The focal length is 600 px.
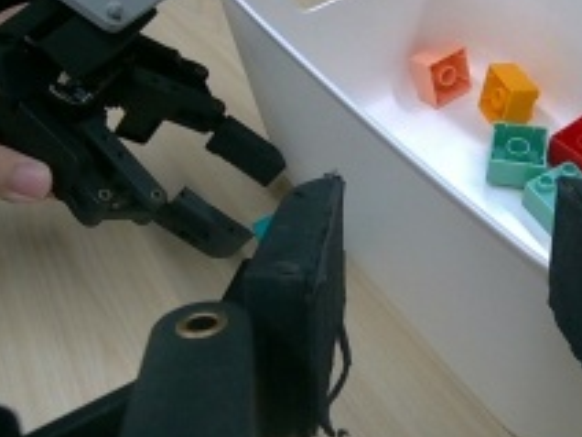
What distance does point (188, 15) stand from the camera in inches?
20.13

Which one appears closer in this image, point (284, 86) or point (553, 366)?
point (553, 366)

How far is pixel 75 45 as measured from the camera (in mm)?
249

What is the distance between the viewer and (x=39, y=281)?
1.187 feet

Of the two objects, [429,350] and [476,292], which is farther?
[429,350]

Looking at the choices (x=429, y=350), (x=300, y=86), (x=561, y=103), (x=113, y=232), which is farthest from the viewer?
(x=113, y=232)

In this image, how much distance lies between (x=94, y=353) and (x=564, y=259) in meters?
0.281

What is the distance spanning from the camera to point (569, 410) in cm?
19.8

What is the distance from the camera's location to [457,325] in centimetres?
23.1

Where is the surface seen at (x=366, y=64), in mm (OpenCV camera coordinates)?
(48, -98, 372)

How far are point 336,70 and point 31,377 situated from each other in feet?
0.754

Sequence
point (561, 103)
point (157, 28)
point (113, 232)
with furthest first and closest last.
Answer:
point (157, 28) > point (113, 232) > point (561, 103)

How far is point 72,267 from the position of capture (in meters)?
0.364

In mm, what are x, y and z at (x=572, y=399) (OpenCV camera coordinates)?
(94, 61, 190)

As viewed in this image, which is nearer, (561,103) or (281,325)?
(281,325)

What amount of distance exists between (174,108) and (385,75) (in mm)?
148

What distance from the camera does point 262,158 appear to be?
32.1cm

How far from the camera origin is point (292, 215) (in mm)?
88

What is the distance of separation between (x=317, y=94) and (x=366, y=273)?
0.407ft

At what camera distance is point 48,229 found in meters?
0.386

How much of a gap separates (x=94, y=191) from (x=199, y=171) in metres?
0.132

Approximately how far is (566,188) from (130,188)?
0.705ft

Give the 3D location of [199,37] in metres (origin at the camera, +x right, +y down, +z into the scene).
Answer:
(-0.072, -0.145, 0.489)
